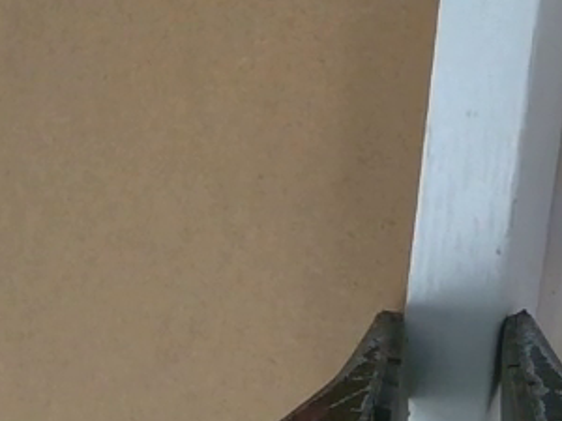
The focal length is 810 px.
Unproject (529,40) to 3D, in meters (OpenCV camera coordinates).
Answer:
(0.040, -0.028, 0.127)

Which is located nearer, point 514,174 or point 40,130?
point 514,174

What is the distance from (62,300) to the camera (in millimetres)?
197

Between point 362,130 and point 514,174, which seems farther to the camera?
point 362,130

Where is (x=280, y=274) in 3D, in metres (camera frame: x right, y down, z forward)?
(0.001, 0.013, 0.168)

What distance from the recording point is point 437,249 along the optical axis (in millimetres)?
136

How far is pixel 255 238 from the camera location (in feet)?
0.56

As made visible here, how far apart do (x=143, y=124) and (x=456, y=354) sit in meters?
0.08

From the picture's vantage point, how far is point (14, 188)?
0.20m

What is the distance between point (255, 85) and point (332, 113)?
17 millimetres

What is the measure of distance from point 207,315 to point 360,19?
6.9cm

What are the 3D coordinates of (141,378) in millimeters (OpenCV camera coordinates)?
(-29, 37, 189)

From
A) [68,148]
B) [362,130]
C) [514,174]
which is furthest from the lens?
[68,148]

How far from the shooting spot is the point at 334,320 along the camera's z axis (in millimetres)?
164

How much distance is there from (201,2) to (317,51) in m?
0.03

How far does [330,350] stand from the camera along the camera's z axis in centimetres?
16.5

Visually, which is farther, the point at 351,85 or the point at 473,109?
the point at 351,85

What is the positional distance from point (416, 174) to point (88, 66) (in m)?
0.08

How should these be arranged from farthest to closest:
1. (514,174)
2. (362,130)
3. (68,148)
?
(68,148) → (362,130) → (514,174)

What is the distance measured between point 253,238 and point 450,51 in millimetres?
60

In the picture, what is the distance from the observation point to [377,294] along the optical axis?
15.9 centimetres

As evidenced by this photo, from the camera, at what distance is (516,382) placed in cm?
10.6

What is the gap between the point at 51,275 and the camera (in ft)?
0.65
